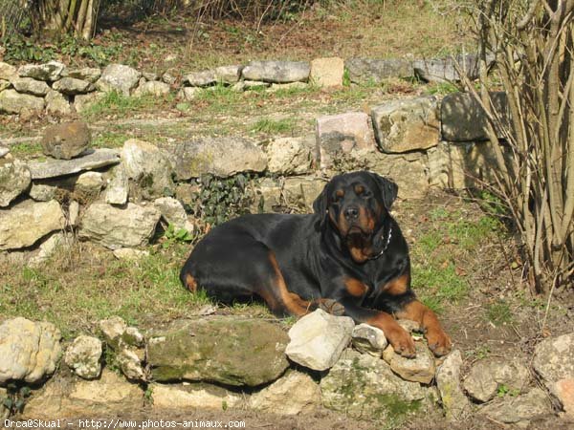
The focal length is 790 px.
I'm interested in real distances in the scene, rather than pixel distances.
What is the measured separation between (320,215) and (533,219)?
156 centimetres

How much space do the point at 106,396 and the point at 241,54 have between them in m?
6.92

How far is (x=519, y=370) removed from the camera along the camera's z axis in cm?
499

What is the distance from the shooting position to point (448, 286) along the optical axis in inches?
235

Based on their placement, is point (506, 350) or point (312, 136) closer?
point (506, 350)

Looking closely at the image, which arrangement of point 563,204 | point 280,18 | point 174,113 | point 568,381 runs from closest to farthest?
point 568,381
point 563,204
point 174,113
point 280,18

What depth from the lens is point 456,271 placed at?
6.20m

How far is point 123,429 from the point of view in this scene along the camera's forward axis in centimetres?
481

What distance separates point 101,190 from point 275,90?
3.54 m

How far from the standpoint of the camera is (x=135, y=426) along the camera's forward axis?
485cm

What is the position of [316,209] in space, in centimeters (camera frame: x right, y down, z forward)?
(21, -4, 565)

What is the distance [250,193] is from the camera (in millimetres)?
7066

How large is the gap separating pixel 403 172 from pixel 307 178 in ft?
2.93

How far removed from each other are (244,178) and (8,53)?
4.53 m

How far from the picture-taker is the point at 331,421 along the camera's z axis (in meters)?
4.95

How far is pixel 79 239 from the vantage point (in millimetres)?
6582

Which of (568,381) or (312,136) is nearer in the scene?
(568,381)

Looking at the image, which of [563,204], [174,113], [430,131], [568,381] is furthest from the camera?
[174,113]

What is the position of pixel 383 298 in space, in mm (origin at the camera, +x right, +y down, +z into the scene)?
(666, 580, 5484)

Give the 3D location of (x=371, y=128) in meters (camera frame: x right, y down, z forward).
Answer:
(0.78, -0.80, 7.33)

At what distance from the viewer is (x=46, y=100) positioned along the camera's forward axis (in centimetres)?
946

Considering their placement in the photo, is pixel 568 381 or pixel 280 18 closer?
pixel 568 381

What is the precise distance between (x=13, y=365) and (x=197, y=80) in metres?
5.52
